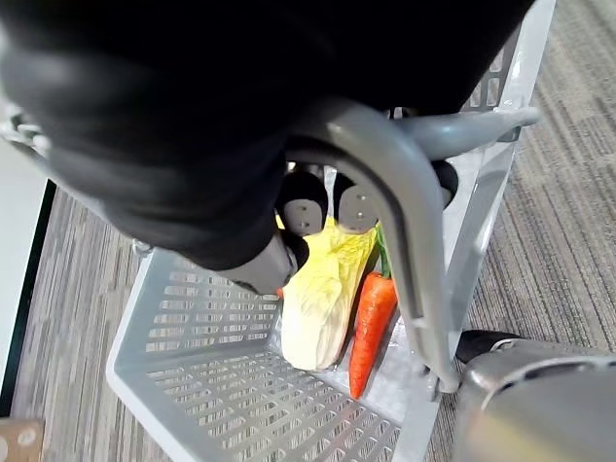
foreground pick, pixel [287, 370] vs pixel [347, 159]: Pixel [347, 159].
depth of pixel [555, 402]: 11.1 centimetres.
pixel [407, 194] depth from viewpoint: 6.5 centimetres.
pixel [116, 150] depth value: 4.9 centimetres.
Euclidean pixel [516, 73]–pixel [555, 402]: 17.8 centimetres.
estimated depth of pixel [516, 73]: 18.2 centimetres.
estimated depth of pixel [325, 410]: 30.9 centimetres.
